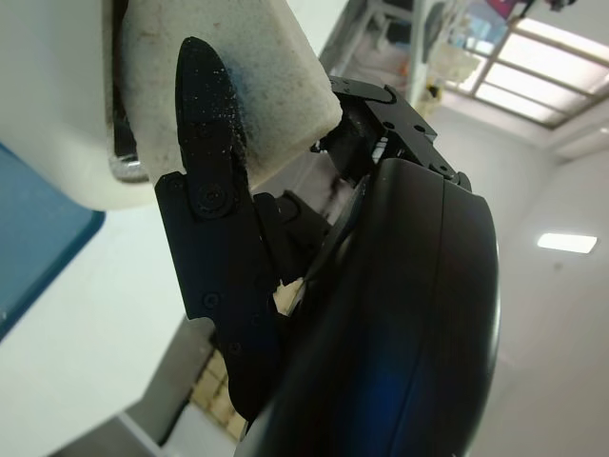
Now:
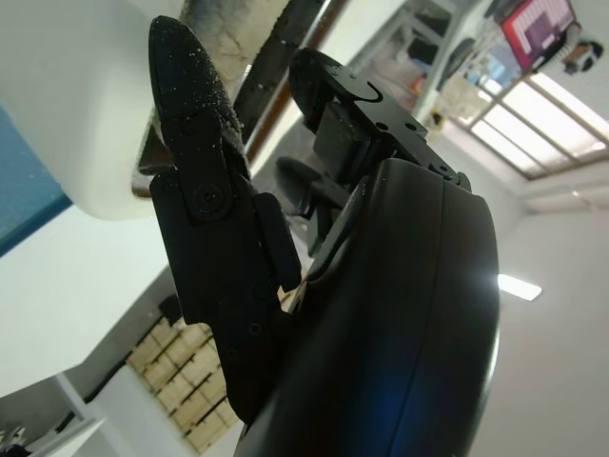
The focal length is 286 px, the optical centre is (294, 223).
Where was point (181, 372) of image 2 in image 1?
hidden
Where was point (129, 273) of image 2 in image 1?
[164, 300]
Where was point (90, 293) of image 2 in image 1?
[132, 324]
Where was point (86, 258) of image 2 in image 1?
[119, 289]
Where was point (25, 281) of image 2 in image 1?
[69, 318]
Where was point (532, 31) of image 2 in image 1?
out of view
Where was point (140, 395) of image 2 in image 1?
[210, 431]
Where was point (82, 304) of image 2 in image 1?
[126, 336]
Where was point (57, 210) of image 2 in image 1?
[82, 246]
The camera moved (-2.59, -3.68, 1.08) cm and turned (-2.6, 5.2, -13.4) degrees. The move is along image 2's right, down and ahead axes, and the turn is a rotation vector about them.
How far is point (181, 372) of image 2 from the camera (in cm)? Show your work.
Match in image 1: hidden, so can't triangulate
Depth: about 325.0 cm
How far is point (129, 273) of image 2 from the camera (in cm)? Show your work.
Match in image 1: (164, 300)
Lens distortion: small
Corrected for the turn = (164, 300) rotated by (2.6, -5.2, 13.4) degrees = (119, 253)
Shift in y = 253 - 273 = -20 px
Pixels from centre = 253 - 223 = 30 px
Depth = (focal length * move down - pixels from centre * move ahead) / shift = (286 * (-3.68) - 30 * 1.08) / (-20) = (-1052.48 - 32.4) / (-20) = -1084.88 / (-20) = 54.2 cm
